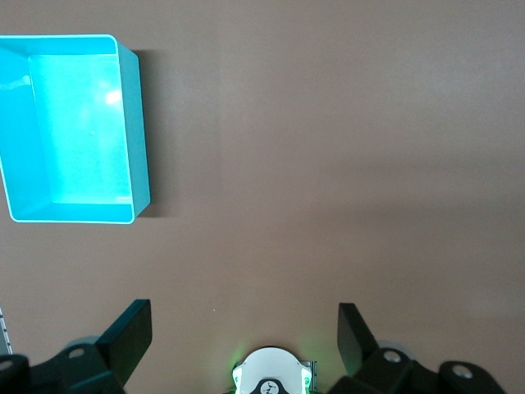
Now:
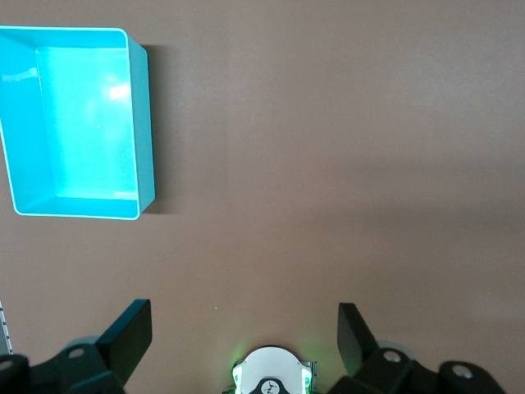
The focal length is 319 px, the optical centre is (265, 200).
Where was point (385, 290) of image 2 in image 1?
[382, 289]
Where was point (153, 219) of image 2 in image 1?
[149, 223]
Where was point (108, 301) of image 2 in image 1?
[107, 306]
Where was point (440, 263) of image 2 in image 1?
[437, 259]
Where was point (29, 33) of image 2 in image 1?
[21, 42]
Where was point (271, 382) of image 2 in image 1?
[270, 382]
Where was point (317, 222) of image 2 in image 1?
[312, 221]
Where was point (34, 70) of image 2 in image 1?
[27, 78]
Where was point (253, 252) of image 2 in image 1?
[249, 253]
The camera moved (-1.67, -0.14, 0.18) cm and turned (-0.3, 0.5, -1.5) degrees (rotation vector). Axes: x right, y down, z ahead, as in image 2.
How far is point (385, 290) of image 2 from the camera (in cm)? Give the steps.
Match in image 1: (382, 289)
Lens distortion: small
With the camera's turn undone = (382, 289) rotated by (0.3, -0.5, 1.5) degrees = (376, 290)
Disparity in x = 376 − 385 = -9 px, too small to triangulate
Estimated depth ≈ 70.4 cm
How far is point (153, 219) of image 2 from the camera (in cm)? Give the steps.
Match in image 1: (149, 223)
Lens distortion: small
With the camera's turn undone = (149, 223) rotated by (0.3, -0.5, 1.5) degrees = (145, 218)
Disparity in x = 145 − 153 = -8 px, too small to triangulate
Estimated depth ≈ 68.6 cm
